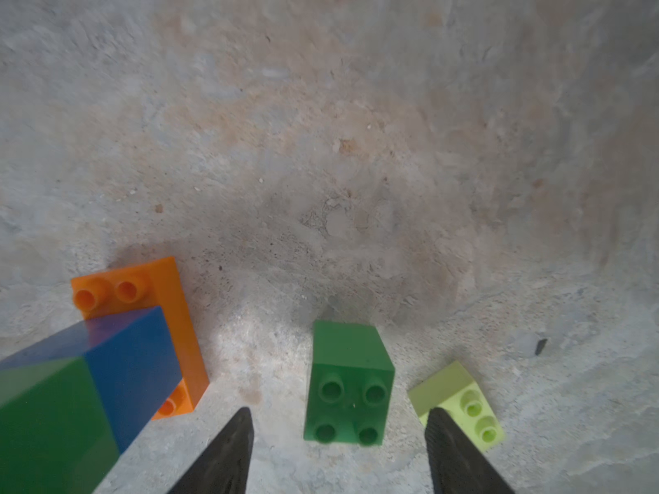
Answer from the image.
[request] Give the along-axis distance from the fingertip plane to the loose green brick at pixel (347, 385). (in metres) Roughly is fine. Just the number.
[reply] 0.01
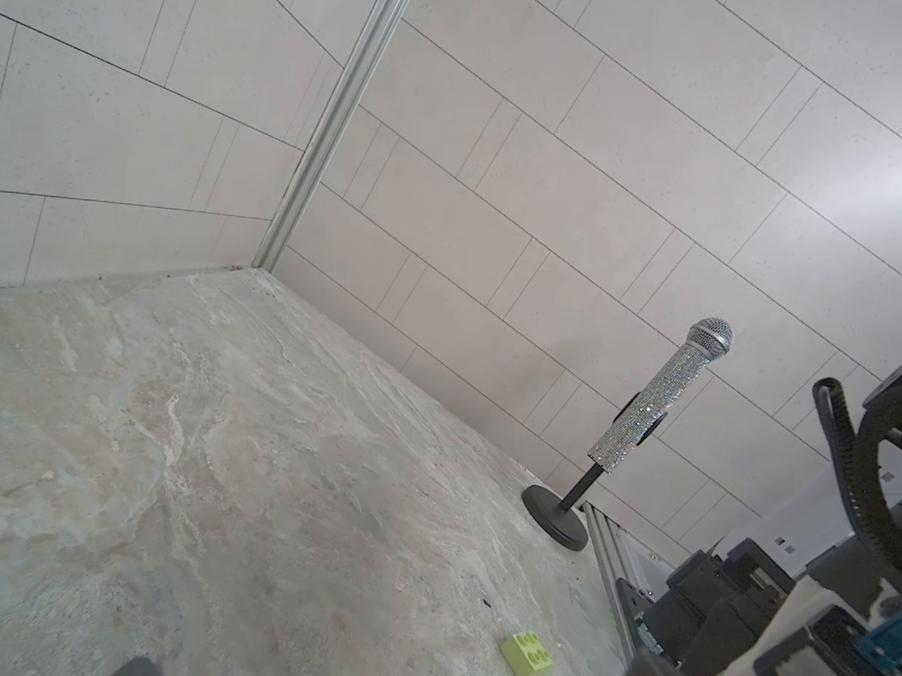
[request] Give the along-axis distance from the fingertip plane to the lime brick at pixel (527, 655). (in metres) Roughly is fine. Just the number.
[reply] 0.21
